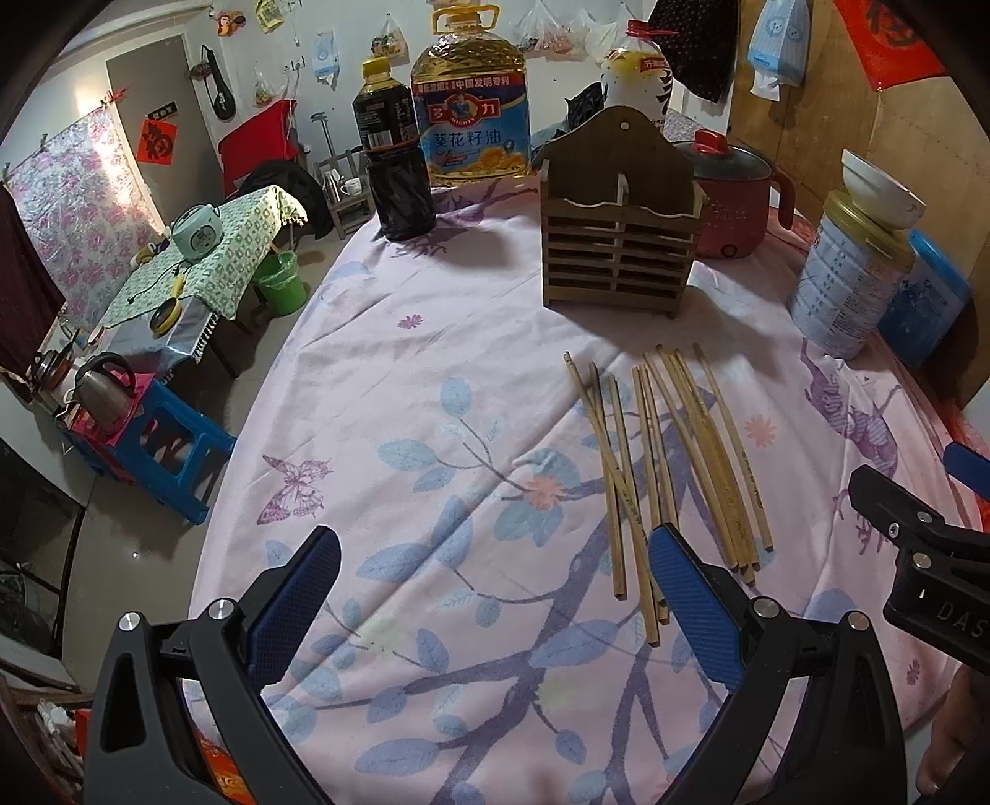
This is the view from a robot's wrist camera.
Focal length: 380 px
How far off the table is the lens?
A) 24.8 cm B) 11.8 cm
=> A) 24.8 cm
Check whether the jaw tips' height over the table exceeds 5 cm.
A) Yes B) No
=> A) Yes
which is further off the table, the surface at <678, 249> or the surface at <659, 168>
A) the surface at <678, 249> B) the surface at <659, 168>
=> B) the surface at <659, 168>
